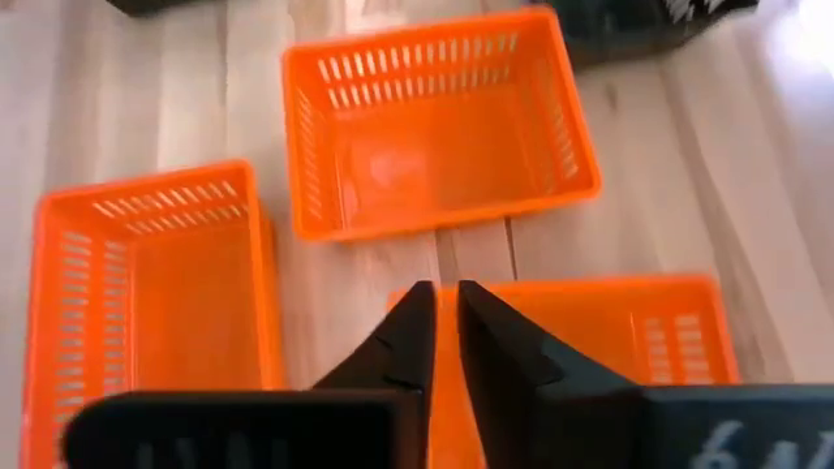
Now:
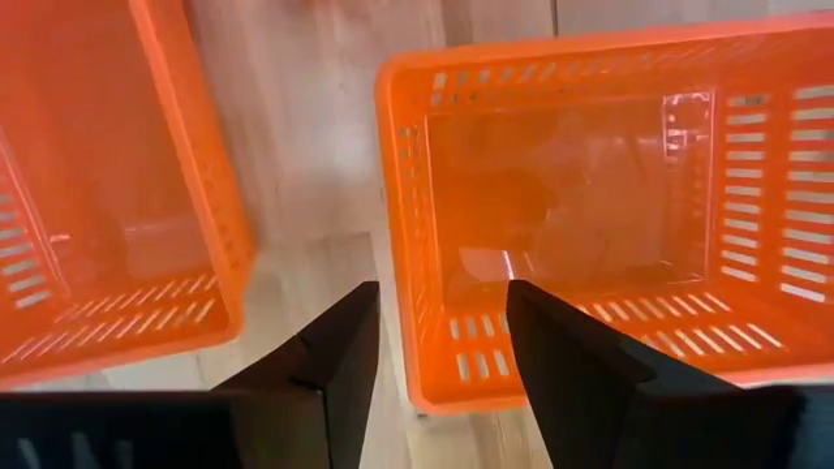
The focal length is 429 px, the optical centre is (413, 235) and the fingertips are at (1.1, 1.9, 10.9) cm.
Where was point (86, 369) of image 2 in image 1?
out of view
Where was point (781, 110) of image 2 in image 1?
[670, 329]
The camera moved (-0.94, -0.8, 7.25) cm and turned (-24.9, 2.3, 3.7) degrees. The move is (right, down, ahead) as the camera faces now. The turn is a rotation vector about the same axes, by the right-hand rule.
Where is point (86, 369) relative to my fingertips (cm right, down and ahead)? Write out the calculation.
Same point in image 1: out of view, so can't triangulate
Estimated depth: about 16.6 cm
Right of the camera: about -12.9 cm
Down from the camera: about 5.3 cm
Offset = (right, down, depth) - fingertips = (-12.9, 5.3, 16.6) - (1.1, 1.9, 10.9) = (-14.0, 3.4, 5.7) cm
Between the fingers? no
